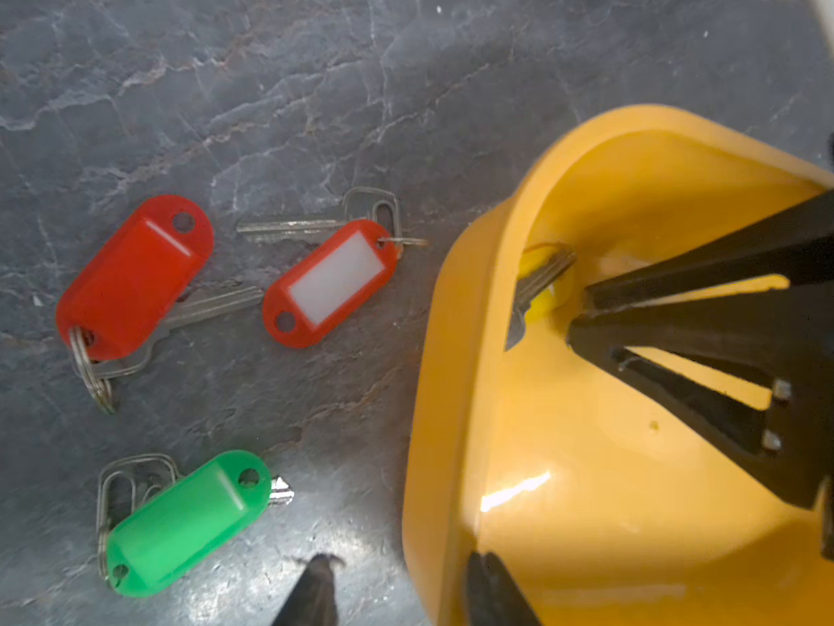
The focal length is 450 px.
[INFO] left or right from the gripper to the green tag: left
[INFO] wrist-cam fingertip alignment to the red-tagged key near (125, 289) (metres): 0.08 left / 0.04 up
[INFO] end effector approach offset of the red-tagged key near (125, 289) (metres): 0.05
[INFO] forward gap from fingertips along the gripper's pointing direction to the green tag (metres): 0.03
